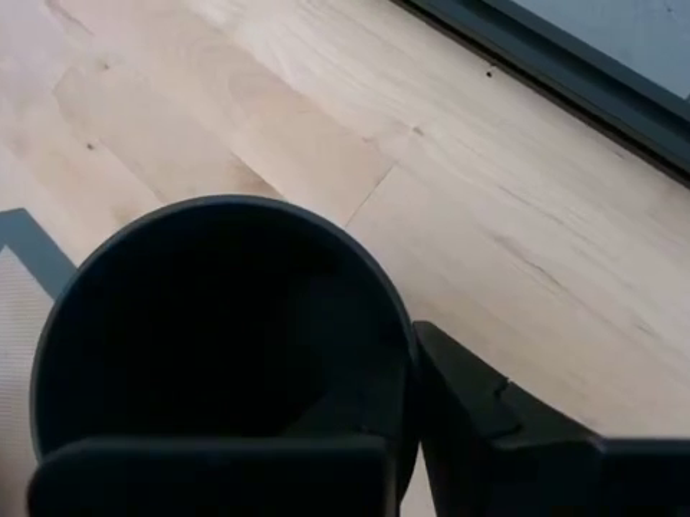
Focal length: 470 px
Check if the cup located at (x=220, y=345) is closer to camera than point (x=276, y=125). (yes/no)
Yes
Say how far the cup located at (x=220, y=345) is from point (x=168, y=170).
16.0 centimeters
What's the camera depth reading for point (x=160, y=164)?
27.2 centimeters
Point (x=69, y=365) or point (x=400, y=198): which one is farther away from the camera?
Point (x=400, y=198)
Distance from point (x=69, y=365) to point (x=30, y=299)?
23.5 centimeters
